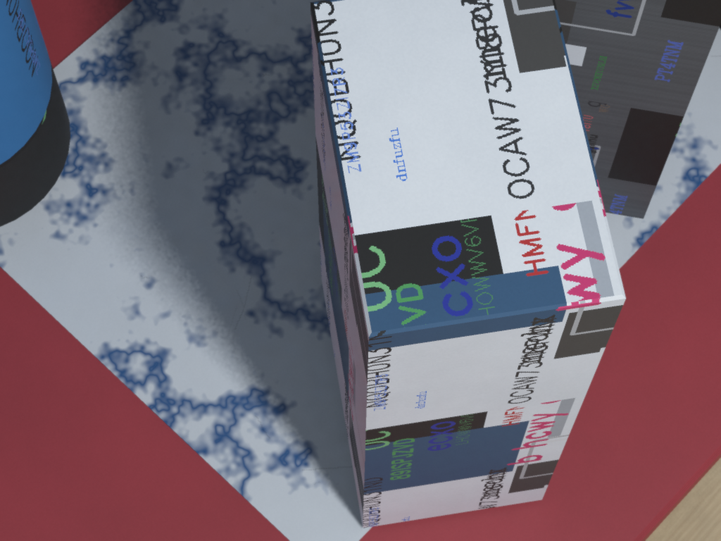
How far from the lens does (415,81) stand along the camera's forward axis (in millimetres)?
418

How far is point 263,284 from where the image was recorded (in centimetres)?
60.0

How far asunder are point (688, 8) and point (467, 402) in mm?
130

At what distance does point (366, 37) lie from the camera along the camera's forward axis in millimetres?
423

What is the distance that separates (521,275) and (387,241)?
0.033 metres

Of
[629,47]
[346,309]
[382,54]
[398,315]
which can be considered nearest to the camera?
[398,315]

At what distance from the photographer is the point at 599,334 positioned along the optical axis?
41.8cm

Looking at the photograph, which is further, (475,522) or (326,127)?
(475,522)

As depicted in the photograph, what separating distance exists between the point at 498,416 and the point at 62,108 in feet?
0.728

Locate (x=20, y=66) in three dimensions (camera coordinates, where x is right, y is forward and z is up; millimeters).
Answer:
(-109, 541, 65)

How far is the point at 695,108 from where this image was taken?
0.628 meters

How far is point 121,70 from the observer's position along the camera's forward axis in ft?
2.075

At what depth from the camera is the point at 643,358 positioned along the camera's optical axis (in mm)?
591

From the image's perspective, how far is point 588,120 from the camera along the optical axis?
1.803 ft

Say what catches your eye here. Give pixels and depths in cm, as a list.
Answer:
- box (457,248): 40.1 cm

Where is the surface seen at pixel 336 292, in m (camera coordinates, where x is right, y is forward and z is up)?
(-0.007, 0.508, -0.007)

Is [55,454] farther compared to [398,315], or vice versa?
[55,454]

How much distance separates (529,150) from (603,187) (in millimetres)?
187
